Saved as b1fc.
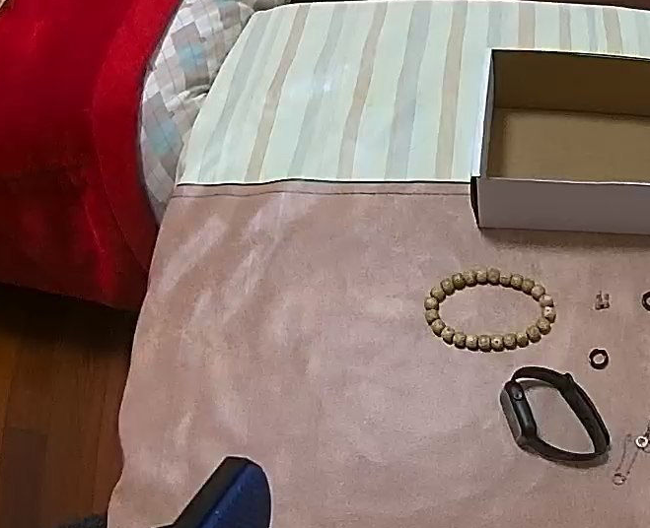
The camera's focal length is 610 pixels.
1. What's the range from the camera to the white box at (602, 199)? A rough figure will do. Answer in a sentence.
Seen from the camera, the white box at (602, 199) lies at a depth of 37 cm.
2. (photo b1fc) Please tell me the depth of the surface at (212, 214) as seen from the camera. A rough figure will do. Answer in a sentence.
The surface at (212, 214) has a depth from the camera of 51 cm.
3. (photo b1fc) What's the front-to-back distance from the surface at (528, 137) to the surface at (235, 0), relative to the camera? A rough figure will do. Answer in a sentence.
The range offset of the surface at (235, 0) beyond the surface at (528, 137) is 16 cm.
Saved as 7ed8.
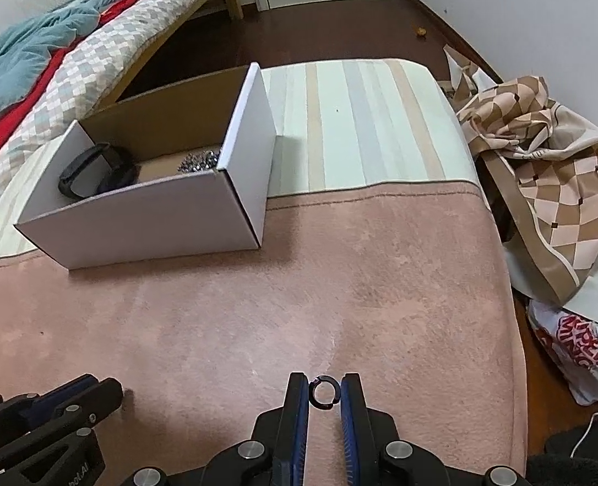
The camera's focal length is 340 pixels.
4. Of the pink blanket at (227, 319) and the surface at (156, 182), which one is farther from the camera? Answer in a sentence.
Measured from the camera, the farther of the surface at (156, 182) and the pink blanket at (227, 319) is the pink blanket at (227, 319).
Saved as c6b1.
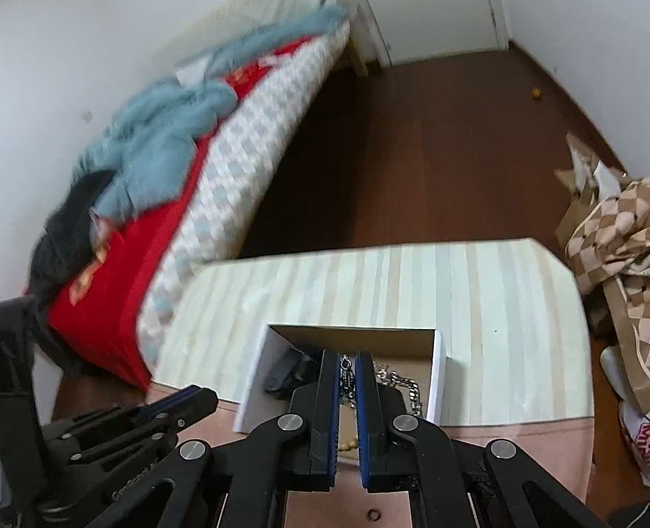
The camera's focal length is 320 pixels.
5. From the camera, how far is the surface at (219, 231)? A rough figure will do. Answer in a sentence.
Measured from the camera, the surface at (219, 231) is 62 cm away.
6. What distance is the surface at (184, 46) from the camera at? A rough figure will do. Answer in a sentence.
From the lens, the surface at (184, 46) is about 179 cm away.
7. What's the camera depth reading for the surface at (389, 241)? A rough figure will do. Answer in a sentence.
From where the picture was taken, the surface at (389, 241) is about 99 cm away.
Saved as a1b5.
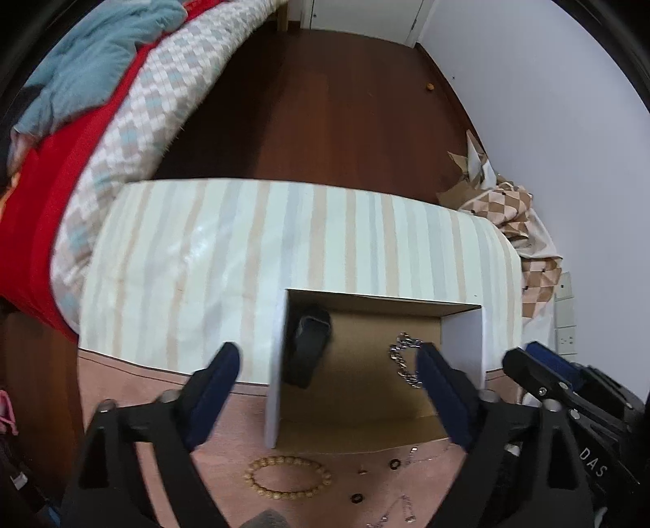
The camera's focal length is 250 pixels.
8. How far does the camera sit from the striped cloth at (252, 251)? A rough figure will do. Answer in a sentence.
The striped cloth at (252, 251) appears at a camera distance of 25 cm.
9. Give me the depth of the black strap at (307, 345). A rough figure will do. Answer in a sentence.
In camera coordinates, the black strap at (307, 345) has a depth of 18 cm.
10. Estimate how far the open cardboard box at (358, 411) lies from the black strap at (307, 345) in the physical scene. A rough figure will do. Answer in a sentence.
The real-world distance between the black strap at (307, 345) and the open cardboard box at (358, 411) is approximately 10 cm.
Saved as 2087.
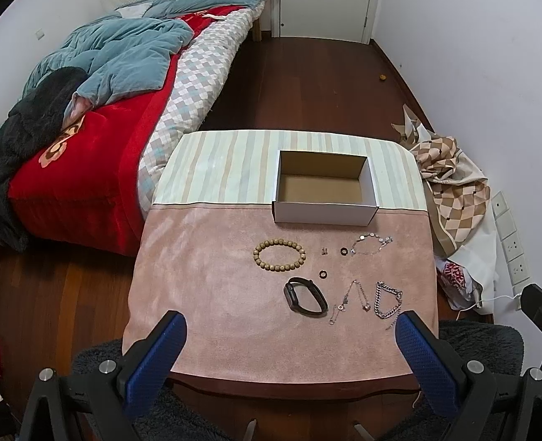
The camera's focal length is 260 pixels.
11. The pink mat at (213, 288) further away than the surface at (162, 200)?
no
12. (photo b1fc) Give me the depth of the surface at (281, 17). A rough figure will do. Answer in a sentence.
The surface at (281, 17) lies at roughly 60 cm from the camera.
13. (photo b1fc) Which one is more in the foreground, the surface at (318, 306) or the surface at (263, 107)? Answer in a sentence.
Comparing the surface at (318, 306) and the surface at (263, 107), the smaller distance from the camera belongs to the surface at (318, 306).
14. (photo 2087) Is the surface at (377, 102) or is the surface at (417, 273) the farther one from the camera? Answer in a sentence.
Between the surface at (417, 273) and the surface at (377, 102), the one that lies farther from the camera is the surface at (377, 102).
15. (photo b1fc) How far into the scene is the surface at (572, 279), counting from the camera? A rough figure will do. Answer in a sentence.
Measured from the camera, the surface at (572, 279) is 40 cm away.
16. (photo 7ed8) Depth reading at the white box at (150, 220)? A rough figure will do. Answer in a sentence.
As far as I can tell, the white box at (150, 220) is 19 cm from the camera.
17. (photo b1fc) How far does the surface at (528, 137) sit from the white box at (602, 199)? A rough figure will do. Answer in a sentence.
Measured in 3D, the distance from the white box at (602, 199) to the surface at (528, 137) is 11 cm.
